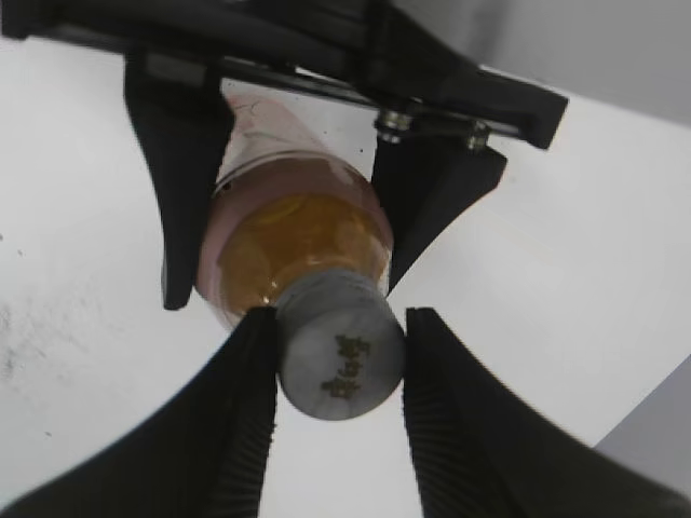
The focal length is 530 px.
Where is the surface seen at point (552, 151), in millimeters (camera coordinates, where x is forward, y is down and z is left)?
(360, -59, -138)

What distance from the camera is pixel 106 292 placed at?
31.0 centimetres

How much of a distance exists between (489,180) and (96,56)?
21.5 centimetres

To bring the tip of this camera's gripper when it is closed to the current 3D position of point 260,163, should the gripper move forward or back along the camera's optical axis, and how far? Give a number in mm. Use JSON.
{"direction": "forward", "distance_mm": 33}

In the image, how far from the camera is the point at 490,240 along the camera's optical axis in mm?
369

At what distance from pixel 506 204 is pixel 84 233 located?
0.26m

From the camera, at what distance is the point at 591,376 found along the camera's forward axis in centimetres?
44.0

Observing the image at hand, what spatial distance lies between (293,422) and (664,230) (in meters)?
0.32

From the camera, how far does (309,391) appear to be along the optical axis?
0.355 ft

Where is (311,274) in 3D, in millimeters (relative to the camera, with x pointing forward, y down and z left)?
(123, 8, 9)

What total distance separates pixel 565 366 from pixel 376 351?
1.215 feet

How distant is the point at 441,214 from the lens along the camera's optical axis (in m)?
0.17

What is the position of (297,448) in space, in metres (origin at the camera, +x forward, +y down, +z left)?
(0.384, 0.151, 0.036)

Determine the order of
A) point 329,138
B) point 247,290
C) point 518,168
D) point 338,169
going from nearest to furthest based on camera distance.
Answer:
point 247,290 → point 338,169 → point 329,138 → point 518,168

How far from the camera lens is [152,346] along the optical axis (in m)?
0.33

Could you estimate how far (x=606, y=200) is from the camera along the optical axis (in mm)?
385

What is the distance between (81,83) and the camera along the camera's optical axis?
0.27m

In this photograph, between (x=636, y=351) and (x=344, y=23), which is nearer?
(x=344, y=23)

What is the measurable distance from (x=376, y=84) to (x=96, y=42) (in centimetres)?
6.3

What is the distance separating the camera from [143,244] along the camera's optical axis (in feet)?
1.01

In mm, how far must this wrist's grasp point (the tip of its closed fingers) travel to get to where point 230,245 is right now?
43

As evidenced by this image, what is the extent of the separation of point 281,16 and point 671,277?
1.392ft

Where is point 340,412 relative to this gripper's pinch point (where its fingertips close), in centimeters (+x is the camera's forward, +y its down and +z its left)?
(-1.0, 1.1, 0.0)

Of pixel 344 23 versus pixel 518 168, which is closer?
pixel 344 23

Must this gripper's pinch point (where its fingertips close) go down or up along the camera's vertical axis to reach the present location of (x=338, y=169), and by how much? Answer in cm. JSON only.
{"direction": "up", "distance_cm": 4.6}

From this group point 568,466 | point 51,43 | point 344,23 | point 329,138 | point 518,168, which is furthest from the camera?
point 518,168

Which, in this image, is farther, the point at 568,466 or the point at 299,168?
the point at 299,168
